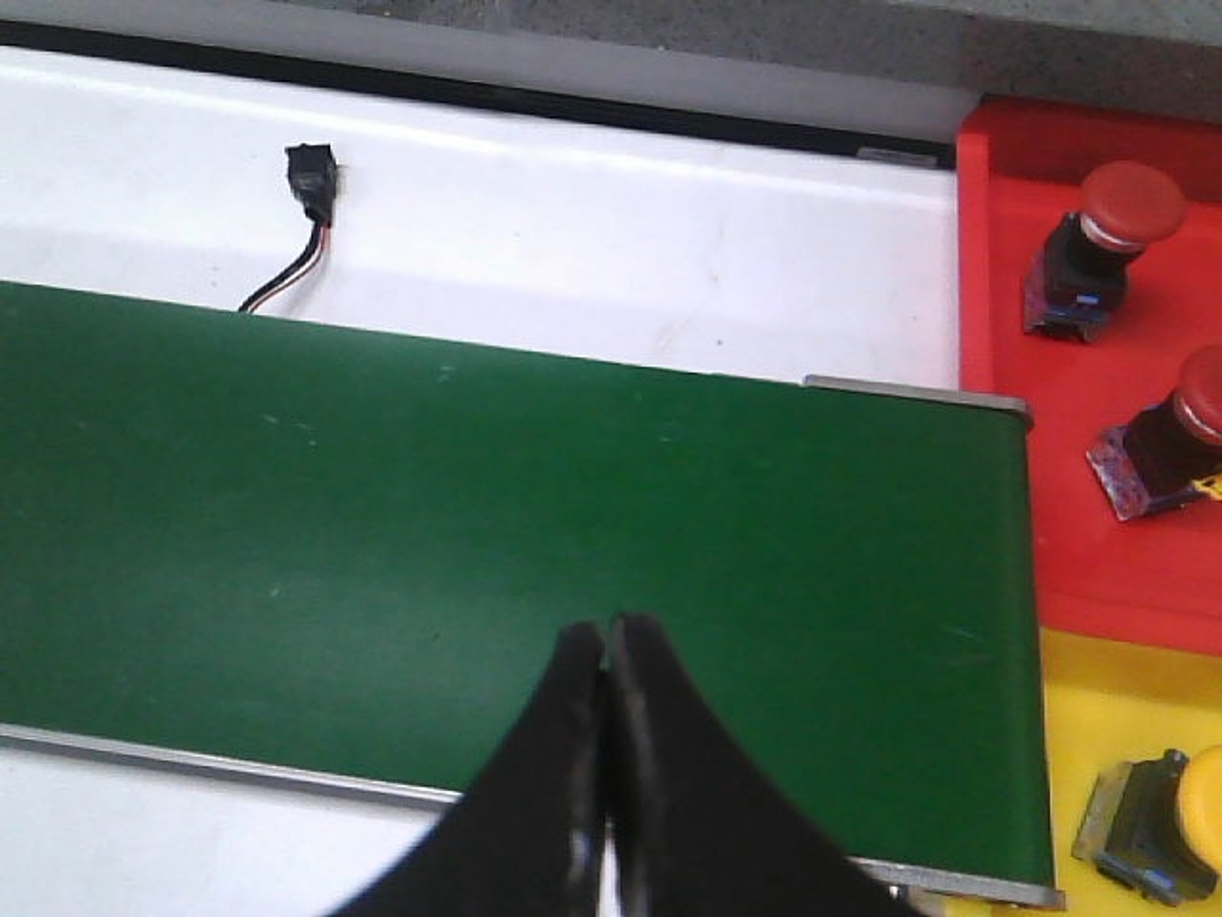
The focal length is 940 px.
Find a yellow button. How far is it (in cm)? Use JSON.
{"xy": [1198, 801], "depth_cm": 26.1}
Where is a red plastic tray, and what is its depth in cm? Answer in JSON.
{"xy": [1138, 581], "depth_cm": 36.5}
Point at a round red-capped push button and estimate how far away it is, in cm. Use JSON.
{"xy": [1131, 199], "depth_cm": 35.4}
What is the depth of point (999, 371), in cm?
40.6
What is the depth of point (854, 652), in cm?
28.8
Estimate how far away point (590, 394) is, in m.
0.324
